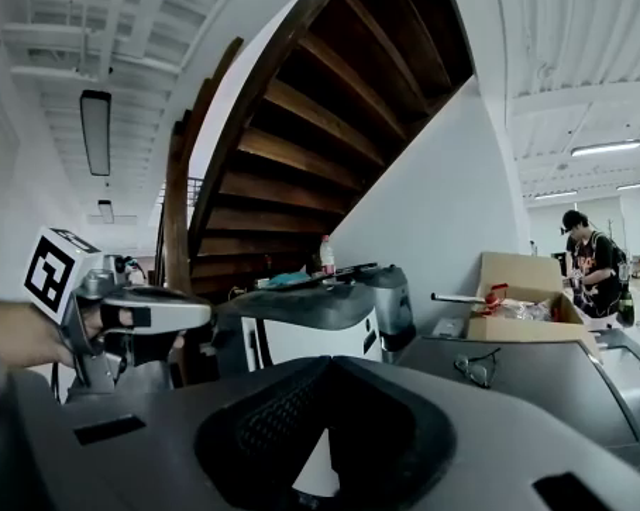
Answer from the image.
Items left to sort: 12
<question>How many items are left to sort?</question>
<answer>12 items</answer>
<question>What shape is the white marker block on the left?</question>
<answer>It is shaped like a cube.</answer>
<question>does the camera sit more than 80 cm from the open cardboard box located at column 530, row 296
True or false?</question>
<answer>True.</answer>
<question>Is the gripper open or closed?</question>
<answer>I can't tell for sure</answer>
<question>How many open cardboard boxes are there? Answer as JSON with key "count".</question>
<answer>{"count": 1}</answer>
